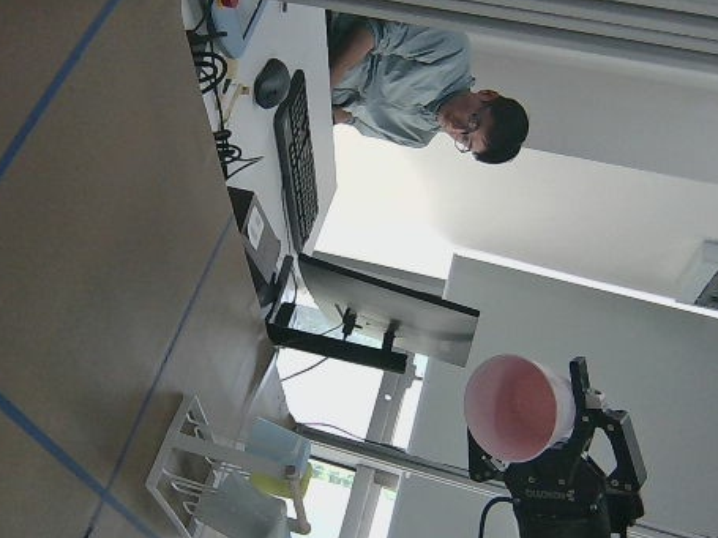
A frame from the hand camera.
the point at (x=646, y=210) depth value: 258.2 cm.
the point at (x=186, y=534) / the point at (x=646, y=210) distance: 205.2 cm.
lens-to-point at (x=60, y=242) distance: 59.9 cm.
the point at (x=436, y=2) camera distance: 59.8 cm.
